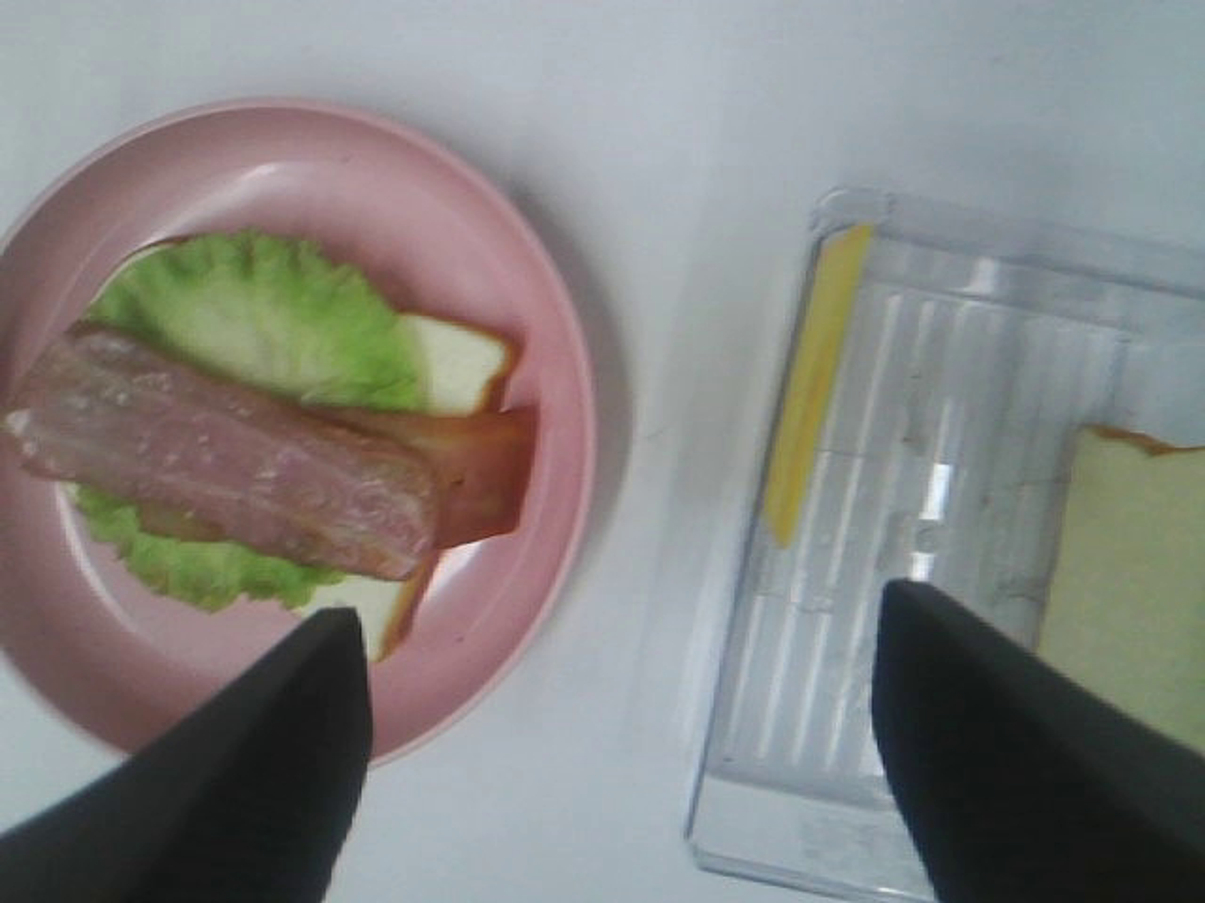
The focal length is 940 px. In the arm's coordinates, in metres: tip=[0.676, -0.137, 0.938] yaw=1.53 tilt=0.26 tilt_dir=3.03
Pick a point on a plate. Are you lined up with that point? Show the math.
Plate: pixel (123, 657)
Where the gripper would land: (579, 458)
Error right in the picture ≈ -0.147 m
Error up in the picture ≈ -0.070 m
Picture right, in the arm's axes = (cos(yaw), sin(yaw)) = (cos(1.53), sin(1.53)) = (0.041, 0.999)
Picture up, in the arm's axes = (-sin(yaw), cos(yaw)) = (-0.999, 0.041)
Move = error right × picture right + error up × picture up = -0.147 × (0.041, 0.999) + (-0.070) × (-0.999, 0.041) = (0.064, -0.150) m
Target = tip + move = (0.676, -0.137) + (0.064, -0.150) = (0.740, -0.287) m
Length of the move = √(0.064² + (-0.150)²) = 0.163 m
Lined up (within 0.02 m)? 0.163 ≥ 0.02, so no
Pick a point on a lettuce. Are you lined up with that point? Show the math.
Lettuce: pixel (249, 305)
Where the gripper would land: (579, 458)
Error right in the picture ≈ -0.102 m
Error up in the picture ≈ 0.045 m
Picture right, in the arm's axes = (cos(yaw), sin(yaw)) = (cos(1.53), sin(1.53)) = (0.041, 0.999)
Picture up, in the arm's axes = (-sin(yaw), cos(yaw)) = (-0.999, 0.041)
Move = error right × picture right + error up × picture up = -0.102 × (0.041, 0.999) + 0.045 × (-0.999, 0.041) = (-0.049, -0.100) m
Target = tip + move = (0.676, -0.137) + (-0.049, -0.100) = (0.627, -0.237) m
Length of the move = √((-0.049)² + (-0.100)²) = 0.111 m
Lined up (within 0.02 m)? 0.111 ≥ 0.02, so no
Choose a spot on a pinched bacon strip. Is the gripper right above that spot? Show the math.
Pinched bacon strip: pixel (110, 414)
Where the gripper would land: (579, 458)
Error right in the picture ≈ -0.143 m
Error up in the picture ≈ 0.011 m
Picture right, in the arm's axes = (cos(yaw), sin(yaw)) = (cos(1.53), sin(1.53)) = (0.041, 0.999)
Picture up, in the arm's axes = (-sin(yaw), cos(yaw)) = (-0.999, 0.041)
Move = error right × picture right + error up × picture up = -0.143 × (0.041, 0.999) + 0.011 × (-0.999, 0.041) = (-0.017, -0.142) m
Target = tip + move = (0.676, -0.137) + (-0.017, -0.142) = (0.659, -0.279) m
Length of the move = √((-0.017)² + (-0.142)²) = 0.143 m
Lined up (within 0.02 m)? 0.143 ≥ 0.02, so no
